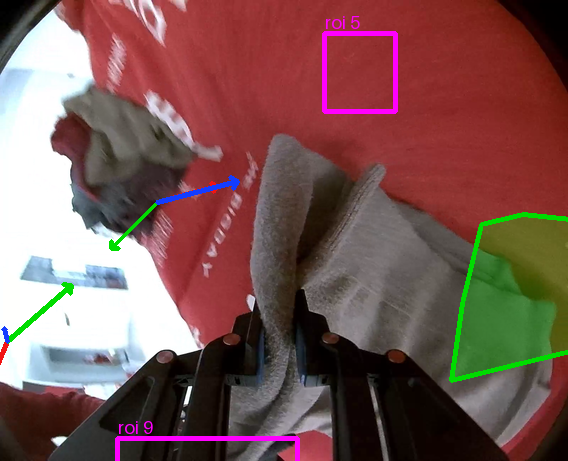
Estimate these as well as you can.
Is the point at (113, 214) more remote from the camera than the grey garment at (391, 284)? Yep.
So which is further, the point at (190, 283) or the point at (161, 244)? The point at (161, 244) is more distant.
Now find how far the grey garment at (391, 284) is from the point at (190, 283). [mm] Close to 497 mm.
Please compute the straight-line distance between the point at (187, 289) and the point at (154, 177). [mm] Best guess: 368 mm.
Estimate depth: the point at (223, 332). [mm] Roughly 396 mm.
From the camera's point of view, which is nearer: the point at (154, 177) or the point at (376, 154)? The nearer one is the point at (376, 154).
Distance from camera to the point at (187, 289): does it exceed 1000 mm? Nope.
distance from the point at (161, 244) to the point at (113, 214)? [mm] About 291 mm, straight-line.
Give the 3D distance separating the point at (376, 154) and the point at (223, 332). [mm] My estimate is 394 mm.
